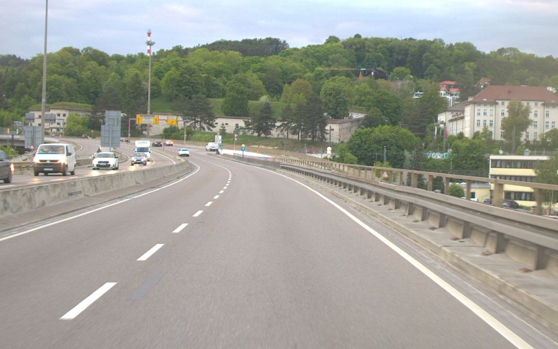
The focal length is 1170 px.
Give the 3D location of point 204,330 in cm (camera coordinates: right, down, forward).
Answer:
(-64, 132, 1003)

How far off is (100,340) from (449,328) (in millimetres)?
2997

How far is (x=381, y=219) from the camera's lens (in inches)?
1049

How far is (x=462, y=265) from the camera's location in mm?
15341

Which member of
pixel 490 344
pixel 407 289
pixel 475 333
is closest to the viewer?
pixel 490 344

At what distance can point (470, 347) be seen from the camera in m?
9.20

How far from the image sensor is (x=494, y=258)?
1518 cm

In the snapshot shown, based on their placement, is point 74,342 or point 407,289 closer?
point 74,342

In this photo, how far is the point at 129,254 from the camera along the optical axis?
17383mm

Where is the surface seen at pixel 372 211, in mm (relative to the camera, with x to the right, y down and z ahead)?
(2399, 942, 29841)

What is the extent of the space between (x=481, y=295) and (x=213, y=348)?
439 cm

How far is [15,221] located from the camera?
936 inches

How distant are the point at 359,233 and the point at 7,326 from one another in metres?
12.7

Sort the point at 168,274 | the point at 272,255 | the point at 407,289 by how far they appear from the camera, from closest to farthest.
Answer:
the point at 407,289 → the point at 168,274 → the point at 272,255

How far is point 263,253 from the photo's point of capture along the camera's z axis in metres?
17.5

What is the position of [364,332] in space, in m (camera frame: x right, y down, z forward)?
(0.72, 1.32, 9.86)

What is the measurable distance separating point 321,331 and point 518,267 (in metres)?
4.64

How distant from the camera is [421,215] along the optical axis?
24989 millimetres

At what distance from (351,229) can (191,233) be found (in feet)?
11.9

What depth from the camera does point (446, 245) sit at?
17.3m

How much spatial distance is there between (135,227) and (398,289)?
11.3 metres

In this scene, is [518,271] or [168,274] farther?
[168,274]

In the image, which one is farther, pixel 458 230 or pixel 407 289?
pixel 458 230
